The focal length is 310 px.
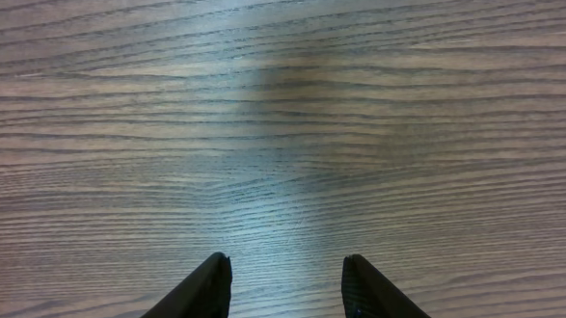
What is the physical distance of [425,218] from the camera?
210 millimetres

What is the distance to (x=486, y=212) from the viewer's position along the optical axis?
20.8 centimetres

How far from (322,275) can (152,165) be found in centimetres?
14.0

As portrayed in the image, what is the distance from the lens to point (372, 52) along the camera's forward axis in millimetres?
167

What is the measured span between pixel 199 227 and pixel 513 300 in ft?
0.81

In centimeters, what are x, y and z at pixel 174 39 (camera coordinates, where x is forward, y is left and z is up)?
(16.4, 5.7, 6.3)

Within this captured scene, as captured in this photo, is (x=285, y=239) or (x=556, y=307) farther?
(x=556, y=307)

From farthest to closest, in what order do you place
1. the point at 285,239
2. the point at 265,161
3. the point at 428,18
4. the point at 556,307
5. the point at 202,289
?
the point at 556,307, the point at 285,239, the point at 265,161, the point at 428,18, the point at 202,289

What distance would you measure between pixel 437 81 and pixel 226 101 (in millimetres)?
119

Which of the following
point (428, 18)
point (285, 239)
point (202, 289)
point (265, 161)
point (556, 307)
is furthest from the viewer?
point (556, 307)

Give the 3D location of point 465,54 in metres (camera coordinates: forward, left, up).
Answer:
(0.168, -0.099, 0.057)

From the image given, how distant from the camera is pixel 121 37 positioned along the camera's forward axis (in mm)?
163

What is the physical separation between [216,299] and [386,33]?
150mm

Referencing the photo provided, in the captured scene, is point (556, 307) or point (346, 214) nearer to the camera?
point (346, 214)

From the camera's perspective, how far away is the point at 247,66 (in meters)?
0.17

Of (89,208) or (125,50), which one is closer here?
(125,50)

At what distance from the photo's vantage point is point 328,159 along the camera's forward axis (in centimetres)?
19.2

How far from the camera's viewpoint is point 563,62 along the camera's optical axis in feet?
0.56

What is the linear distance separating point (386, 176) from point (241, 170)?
3.58 inches

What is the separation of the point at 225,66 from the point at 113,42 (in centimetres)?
6.0

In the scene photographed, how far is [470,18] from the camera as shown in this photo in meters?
0.16

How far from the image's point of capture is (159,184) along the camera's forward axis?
19.8 centimetres

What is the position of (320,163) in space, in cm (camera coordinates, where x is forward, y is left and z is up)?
(19.3, -2.3, -0.3)
